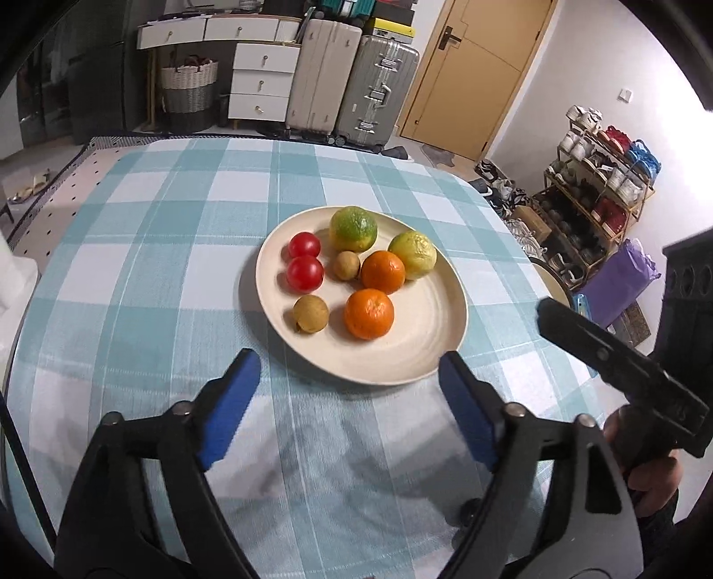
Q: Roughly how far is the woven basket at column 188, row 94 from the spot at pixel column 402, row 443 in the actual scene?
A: about 77.7 inches
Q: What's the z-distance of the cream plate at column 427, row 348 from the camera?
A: about 10.3 inches
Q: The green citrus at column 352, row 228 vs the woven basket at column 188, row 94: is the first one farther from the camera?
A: nope
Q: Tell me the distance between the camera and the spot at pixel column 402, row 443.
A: about 7.9 inches
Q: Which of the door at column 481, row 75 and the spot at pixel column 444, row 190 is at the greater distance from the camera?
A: the door at column 481, row 75
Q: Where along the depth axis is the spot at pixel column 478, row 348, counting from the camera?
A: about 11.3 inches
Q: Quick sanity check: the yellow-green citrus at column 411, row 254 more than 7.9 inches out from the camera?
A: yep
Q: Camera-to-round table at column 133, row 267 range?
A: about 9.0 inches
